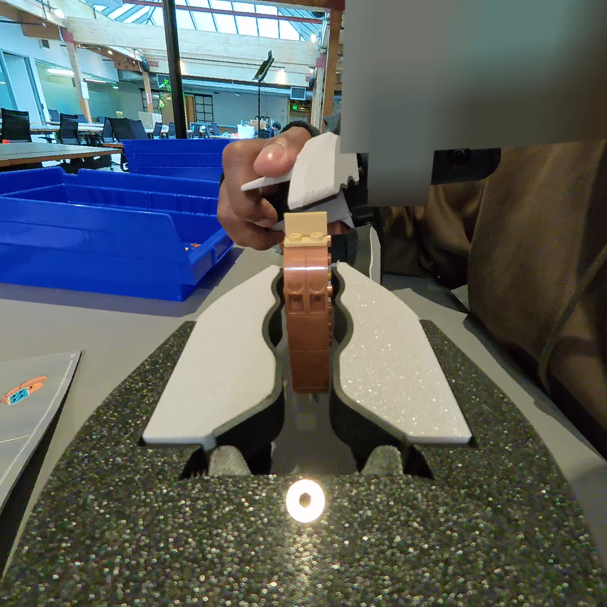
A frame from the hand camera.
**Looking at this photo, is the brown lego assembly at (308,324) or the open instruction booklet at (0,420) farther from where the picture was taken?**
open instruction booklet

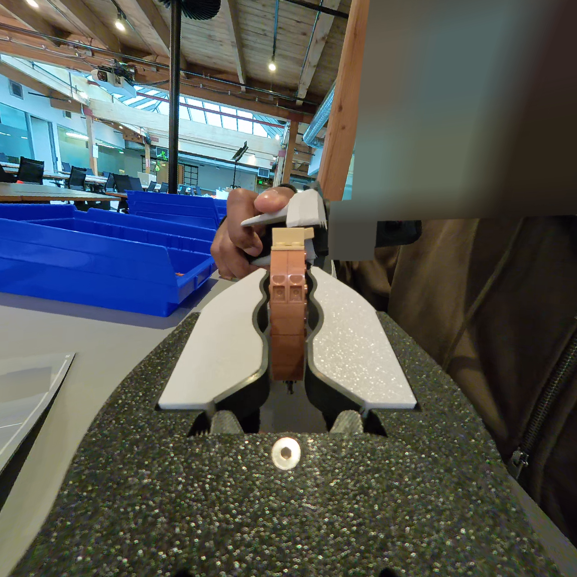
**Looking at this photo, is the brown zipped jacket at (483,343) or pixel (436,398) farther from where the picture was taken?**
brown zipped jacket at (483,343)

